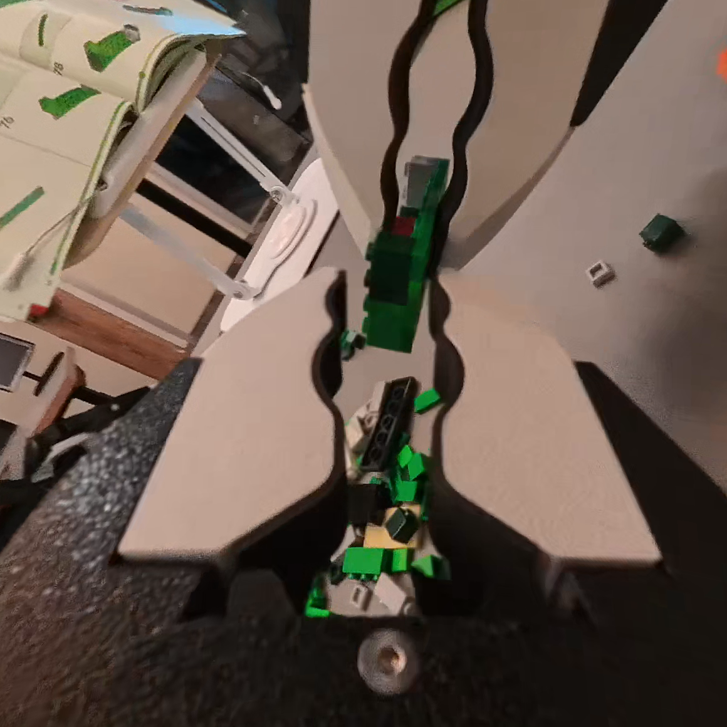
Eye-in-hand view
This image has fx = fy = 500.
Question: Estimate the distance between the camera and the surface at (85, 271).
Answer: 3.44 meters.

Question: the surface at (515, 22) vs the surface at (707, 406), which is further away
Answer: The surface at (707, 406).

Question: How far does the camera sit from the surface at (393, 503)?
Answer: 0.22 meters.

